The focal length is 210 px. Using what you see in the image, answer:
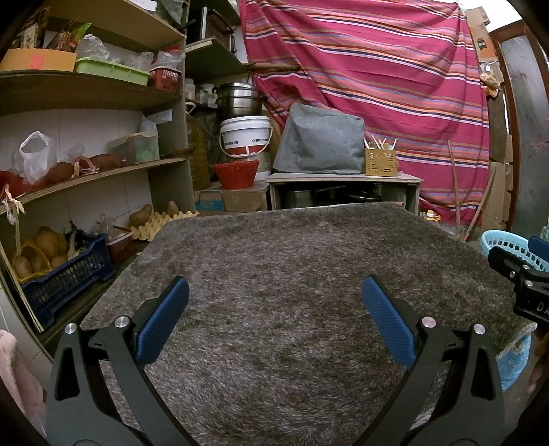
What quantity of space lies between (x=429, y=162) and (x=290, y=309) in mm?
1475

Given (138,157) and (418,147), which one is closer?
(138,157)

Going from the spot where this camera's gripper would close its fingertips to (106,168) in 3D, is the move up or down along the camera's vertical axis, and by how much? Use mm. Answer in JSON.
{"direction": "up", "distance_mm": 193}

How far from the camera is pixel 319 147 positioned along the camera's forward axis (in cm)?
100.1

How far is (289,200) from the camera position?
111.3cm

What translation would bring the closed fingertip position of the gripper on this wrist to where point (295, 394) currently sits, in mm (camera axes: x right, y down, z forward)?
(18, 118, 6)

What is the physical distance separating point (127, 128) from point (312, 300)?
1.015 metres

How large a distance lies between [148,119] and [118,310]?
3.082 feet

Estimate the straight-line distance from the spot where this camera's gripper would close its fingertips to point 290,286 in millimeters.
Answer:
182

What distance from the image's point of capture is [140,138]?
2.087 ft

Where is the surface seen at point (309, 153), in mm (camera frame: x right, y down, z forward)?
(179, -337, 1051)

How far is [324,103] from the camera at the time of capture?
1.168 meters

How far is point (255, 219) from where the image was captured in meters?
0.571

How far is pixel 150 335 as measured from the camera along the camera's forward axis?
0.066 m

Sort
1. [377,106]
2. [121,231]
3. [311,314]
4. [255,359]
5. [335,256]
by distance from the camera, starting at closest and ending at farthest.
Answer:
[255,359] → [311,314] → [335,256] → [121,231] → [377,106]

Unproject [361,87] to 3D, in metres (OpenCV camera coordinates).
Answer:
(0.551, -0.831, 1.078)

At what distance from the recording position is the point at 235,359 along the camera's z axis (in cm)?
18.1

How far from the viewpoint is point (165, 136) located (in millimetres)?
851

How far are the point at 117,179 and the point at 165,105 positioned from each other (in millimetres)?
407

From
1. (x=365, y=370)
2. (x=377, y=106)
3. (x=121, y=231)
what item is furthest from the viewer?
(x=377, y=106)

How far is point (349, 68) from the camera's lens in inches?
41.32

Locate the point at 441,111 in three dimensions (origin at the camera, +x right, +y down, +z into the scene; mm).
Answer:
(1183, -760, 1005)

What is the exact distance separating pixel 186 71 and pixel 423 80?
1.558 m

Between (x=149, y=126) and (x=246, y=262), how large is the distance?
2.781ft

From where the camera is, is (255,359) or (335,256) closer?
(255,359)

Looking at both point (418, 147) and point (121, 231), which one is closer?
point (121, 231)

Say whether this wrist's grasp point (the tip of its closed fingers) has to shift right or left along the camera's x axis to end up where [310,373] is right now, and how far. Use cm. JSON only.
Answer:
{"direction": "right", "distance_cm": 3.3}
